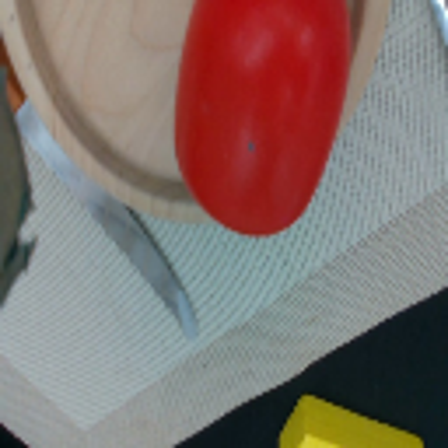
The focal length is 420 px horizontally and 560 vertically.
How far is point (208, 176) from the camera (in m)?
0.15
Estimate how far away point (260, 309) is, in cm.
23.9
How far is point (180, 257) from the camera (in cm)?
22.0
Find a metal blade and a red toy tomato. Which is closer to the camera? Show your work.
Metal blade: pixel (117, 222), depth: about 20.8 cm
Red toy tomato: pixel (264, 82), depth: about 13.2 cm
Depths: 13.2 < 20.8
Closer to the camera: red toy tomato
